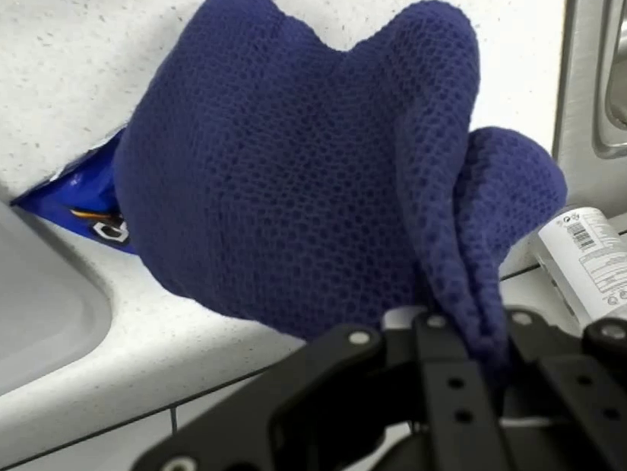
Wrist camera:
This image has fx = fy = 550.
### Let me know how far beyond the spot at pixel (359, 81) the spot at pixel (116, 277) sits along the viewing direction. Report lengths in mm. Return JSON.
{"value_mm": 240}

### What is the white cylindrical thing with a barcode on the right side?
It is a white container with a printed label, lying on its side.

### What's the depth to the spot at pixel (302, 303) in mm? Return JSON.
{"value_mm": 164}

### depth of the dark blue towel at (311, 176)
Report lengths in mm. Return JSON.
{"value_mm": 174}

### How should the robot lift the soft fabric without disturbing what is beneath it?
Grip a fold firmly and lift slowly straight up.

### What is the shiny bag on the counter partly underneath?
the cloth

